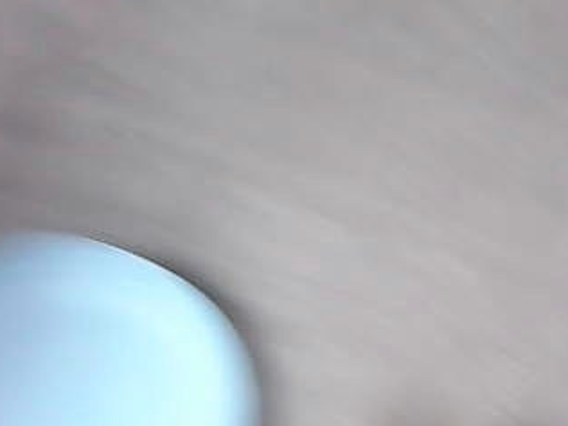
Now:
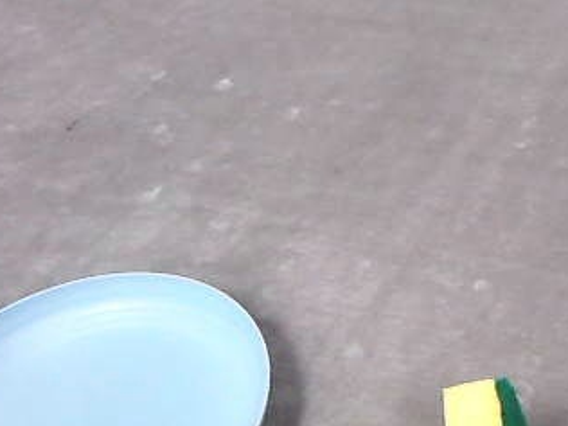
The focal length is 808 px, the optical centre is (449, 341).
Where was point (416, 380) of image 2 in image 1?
[392, 386]
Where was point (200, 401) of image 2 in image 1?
[160, 407]
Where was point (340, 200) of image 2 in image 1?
[300, 134]
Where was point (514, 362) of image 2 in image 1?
[496, 370]
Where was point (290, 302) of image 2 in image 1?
[250, 276]
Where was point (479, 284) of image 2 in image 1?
[459, 267]
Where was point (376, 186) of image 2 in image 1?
[341, 116]
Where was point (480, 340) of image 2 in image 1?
[460, 340]
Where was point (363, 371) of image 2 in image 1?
[336, 372]
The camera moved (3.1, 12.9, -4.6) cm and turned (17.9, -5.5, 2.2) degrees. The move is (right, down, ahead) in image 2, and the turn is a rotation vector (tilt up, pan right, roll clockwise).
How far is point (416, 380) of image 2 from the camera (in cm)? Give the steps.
Same point in image 1: (392, 386)
Lens distortion: small
With the camera's turn undone = (392, 386) rotated by (-17.9, 5.5, -2.2) degrees = (476, 653)
Parallax in y = 653 - 380 = 273 px
Pixels from centre = 653 - 341 = 312 px
Depth = (focal length * move down - pixels from centre * move ahead) / parallax = (808 * 12.9 - 312 * (-4.6)) / 273 = (10423.2 - (-1435.2)) / 273 = 11858.4 / 273 = 43.4 cm
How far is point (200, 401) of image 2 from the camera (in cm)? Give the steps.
Same point in image 1: (160, 407)
Lens distortion: small
With the camera's turn undone = (160, 407) rotated by (-17.9, 5.5, -2.2) degrees = (234, 681)
Parallax in y = 681 - 401 = 280 px
Pixels from centre = 681 - 341 = 340 px
Depth = (focal length * move down - pixels from centre * move ahead) / parallax = (808 * 12.9 - 340 * (-4.6)) / 280 = (10423.2 - (-1564)) / 280 = 11987.2 / 280 = 42.8 cm
